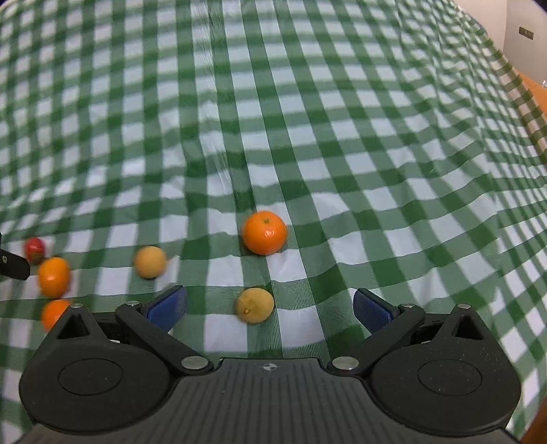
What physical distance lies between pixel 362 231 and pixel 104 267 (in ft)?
0.82

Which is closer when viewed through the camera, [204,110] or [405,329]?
[405,329]

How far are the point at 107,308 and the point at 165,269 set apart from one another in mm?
64

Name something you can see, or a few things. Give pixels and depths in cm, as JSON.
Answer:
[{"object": "small yellow fruit", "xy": [255, 305], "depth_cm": 17.4}, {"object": "green checked cloth", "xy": [308, 120], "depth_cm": 31.9}, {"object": "mandarin", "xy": [263, 232], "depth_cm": 21.0}]

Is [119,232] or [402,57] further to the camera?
[402,57]

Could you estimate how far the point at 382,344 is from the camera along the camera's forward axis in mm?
64

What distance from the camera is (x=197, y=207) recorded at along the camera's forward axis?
0.26 meters

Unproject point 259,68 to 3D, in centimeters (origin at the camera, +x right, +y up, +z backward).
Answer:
(-1.8, 24.7, -33.8)

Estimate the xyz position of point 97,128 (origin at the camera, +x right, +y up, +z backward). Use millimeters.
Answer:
(-268, 154, -305)

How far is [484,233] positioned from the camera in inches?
7.56

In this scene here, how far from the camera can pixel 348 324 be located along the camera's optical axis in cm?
16.3

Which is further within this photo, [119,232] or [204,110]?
[204,110]

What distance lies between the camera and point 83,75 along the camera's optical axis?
0.29 meters

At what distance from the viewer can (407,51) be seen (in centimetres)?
35.7

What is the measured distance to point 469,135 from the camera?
27.5cm

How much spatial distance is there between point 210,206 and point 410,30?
56.2 cm

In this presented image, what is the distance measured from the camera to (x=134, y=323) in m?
0.07
